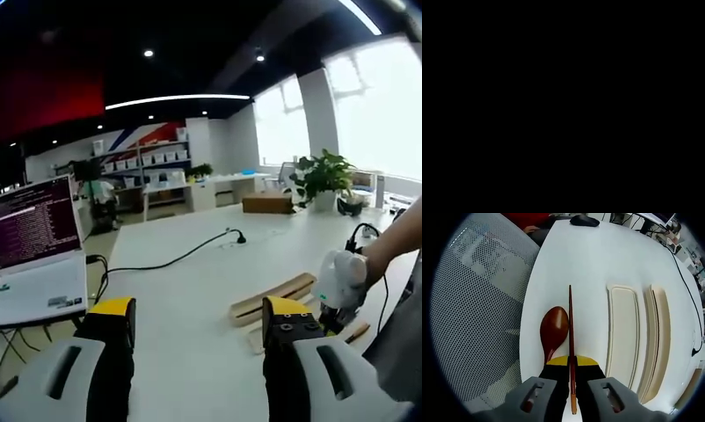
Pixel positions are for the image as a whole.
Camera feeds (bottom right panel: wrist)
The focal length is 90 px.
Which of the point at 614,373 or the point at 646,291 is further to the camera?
the point at 646,291

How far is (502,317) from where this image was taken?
0.13 m

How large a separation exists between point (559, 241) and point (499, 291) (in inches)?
7.23

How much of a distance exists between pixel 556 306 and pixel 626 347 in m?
0.13

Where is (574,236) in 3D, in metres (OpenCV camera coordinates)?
(0.013, -0.213, 0.181)

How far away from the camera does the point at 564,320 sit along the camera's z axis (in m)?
0.13

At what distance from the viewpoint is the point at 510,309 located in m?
0.15

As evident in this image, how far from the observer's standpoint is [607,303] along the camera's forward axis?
0.447ft

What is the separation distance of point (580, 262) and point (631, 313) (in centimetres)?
13.2

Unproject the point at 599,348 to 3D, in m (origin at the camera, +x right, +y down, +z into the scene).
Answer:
(0.042, 0.050, 0.124)

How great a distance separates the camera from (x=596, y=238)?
17.5cm

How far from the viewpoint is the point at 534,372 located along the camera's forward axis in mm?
122

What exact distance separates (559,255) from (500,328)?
18.6cm

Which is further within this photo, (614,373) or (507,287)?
(507,287)

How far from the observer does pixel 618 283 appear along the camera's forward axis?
14.2 cm

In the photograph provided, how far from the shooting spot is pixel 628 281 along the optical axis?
142 millimetres

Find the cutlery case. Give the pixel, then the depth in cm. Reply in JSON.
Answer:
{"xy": [622, 330], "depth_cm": 12.5}

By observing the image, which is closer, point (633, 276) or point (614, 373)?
point (614, 373)

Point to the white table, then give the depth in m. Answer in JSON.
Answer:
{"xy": [587, 261], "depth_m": 0.157}
